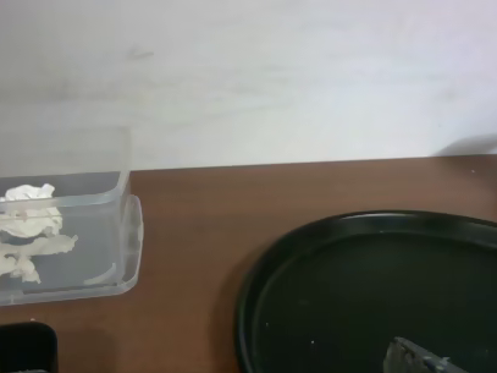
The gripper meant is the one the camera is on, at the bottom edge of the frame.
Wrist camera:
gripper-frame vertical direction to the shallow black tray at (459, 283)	down
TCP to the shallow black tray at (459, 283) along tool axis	245 millimetres
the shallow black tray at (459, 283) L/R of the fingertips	right
